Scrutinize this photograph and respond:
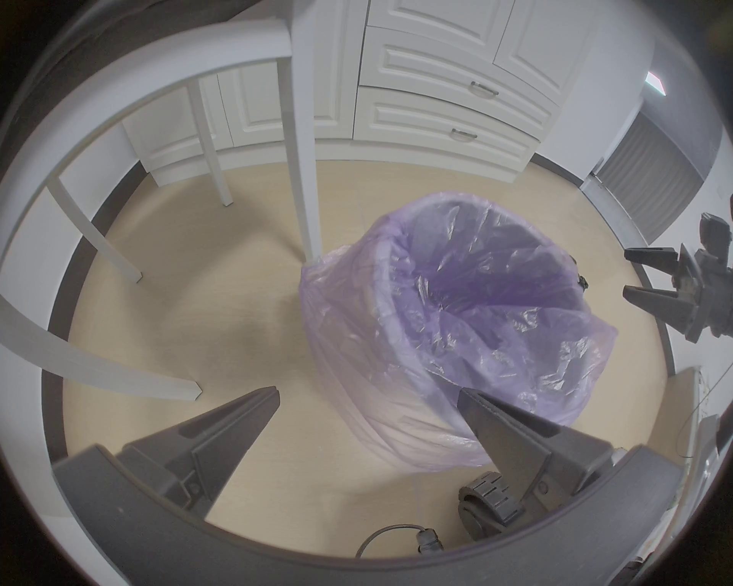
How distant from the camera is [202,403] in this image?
25.2cm

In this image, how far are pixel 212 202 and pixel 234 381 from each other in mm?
526

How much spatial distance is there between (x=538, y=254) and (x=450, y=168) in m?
0.734

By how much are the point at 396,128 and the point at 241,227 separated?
1.902ft

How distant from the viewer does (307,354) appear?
321 millimetres

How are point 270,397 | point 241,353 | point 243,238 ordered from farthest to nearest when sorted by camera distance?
point 243,238
point 241,353
point 270,397

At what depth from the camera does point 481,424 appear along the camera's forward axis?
6.8cm

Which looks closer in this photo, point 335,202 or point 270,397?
point 270,397

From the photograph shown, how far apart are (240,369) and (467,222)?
395mm

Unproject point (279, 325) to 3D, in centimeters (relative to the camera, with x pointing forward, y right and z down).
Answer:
(33.7, -15.6, 5.7)

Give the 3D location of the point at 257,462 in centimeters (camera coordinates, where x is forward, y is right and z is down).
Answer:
(22.8, -17.1, 26.8)

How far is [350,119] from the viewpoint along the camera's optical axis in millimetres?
497

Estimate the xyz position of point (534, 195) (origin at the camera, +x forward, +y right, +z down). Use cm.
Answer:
(78.3, 90.0, -52.7)

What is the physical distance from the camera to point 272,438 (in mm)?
251

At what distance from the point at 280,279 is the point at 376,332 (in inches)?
12.84

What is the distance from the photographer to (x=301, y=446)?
0.252 metres

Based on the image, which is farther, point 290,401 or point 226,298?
point 226,298

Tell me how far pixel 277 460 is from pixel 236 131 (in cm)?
85.0

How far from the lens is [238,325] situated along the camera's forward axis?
0.326 meters

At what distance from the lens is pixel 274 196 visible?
0.503 m

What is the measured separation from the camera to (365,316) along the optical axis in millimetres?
117

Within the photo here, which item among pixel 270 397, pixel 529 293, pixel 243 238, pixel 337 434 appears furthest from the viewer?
pixel 243 238

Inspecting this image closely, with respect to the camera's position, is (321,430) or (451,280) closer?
(451,280)
